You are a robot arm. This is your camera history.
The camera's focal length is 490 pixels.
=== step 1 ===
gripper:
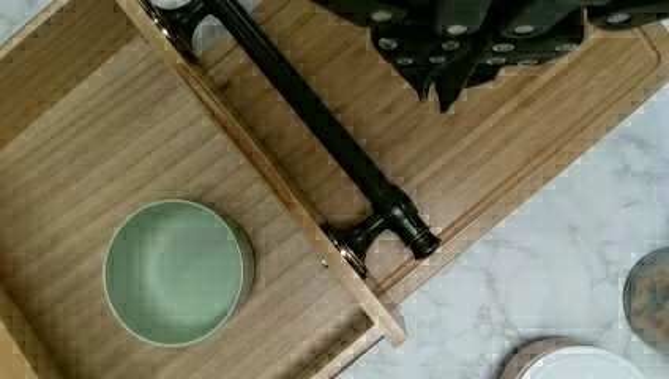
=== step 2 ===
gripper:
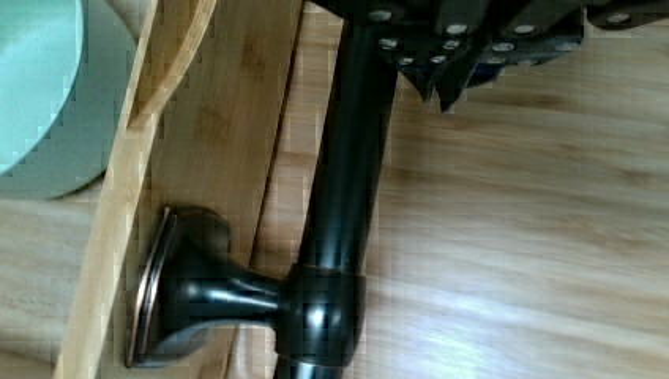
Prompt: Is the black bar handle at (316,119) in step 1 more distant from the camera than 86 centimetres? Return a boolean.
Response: False

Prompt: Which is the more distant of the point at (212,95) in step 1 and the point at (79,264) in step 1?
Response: The point at (79,264) in step 1

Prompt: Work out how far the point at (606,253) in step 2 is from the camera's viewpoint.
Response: 20.3 centimetres

